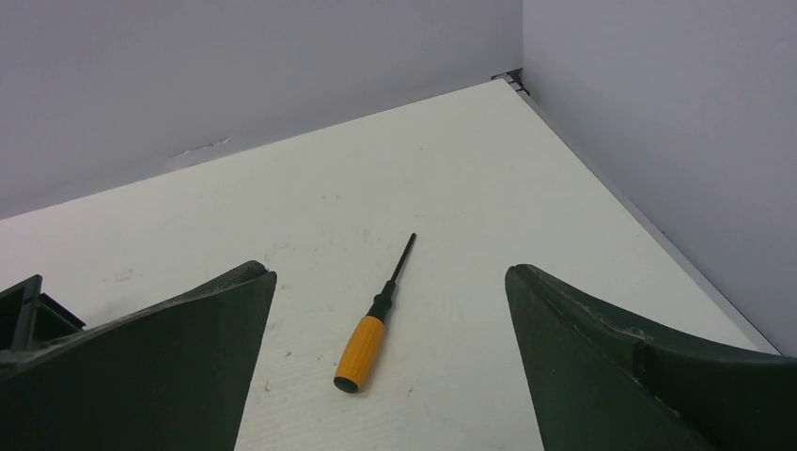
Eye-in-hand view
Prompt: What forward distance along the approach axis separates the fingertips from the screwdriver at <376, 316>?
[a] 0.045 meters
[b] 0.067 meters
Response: b

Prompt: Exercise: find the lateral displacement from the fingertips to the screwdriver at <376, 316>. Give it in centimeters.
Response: 1.1 centimeters to the left

